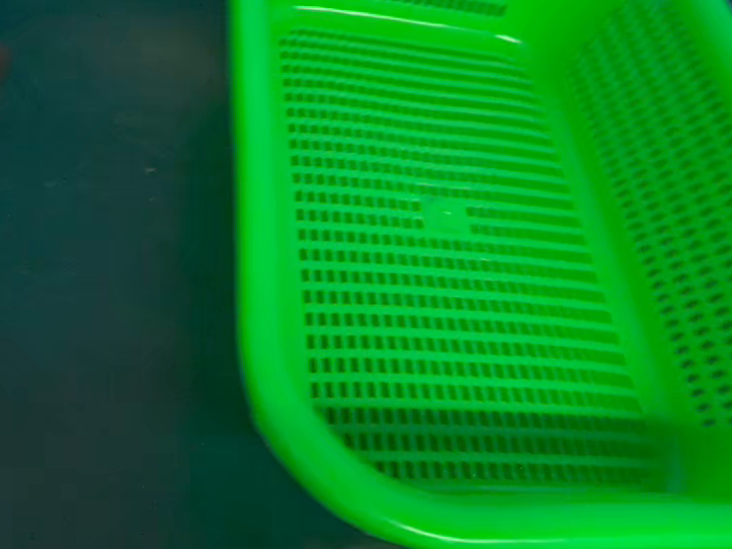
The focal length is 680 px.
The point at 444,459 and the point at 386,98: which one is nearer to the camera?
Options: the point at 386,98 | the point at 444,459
the point at 444,459
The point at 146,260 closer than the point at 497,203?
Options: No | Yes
Yes
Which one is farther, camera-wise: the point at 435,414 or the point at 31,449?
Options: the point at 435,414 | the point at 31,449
the point at 435,414
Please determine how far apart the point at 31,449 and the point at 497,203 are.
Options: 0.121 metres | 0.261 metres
0.261 metres
